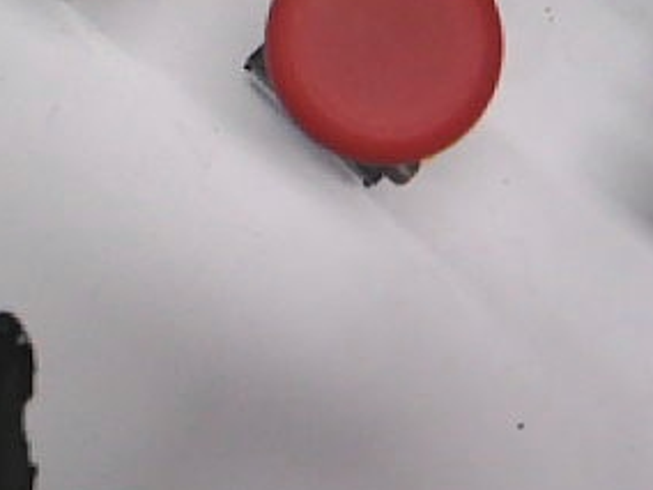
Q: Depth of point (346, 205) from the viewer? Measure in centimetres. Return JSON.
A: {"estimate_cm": 24.8}
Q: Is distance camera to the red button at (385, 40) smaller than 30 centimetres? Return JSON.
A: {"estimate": true}
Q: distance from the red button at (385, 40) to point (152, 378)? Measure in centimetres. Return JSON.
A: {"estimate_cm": 10.4}
